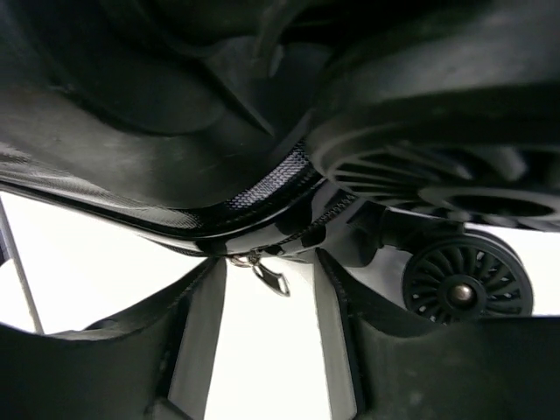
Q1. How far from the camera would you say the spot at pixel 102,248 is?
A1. 33.5 cm

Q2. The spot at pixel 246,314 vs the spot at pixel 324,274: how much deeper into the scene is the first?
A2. 12.3 cm

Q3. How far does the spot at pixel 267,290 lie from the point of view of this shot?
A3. 24.2 cm

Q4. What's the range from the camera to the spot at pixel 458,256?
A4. 17.0 cm

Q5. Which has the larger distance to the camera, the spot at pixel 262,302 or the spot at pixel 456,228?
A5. the spot at pixel 262,302

